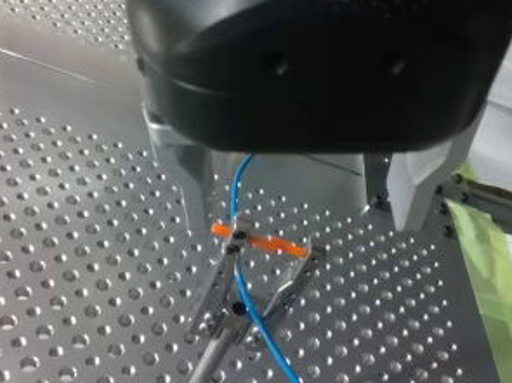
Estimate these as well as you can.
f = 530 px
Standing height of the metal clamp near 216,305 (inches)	6.5
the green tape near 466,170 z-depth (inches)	22.7
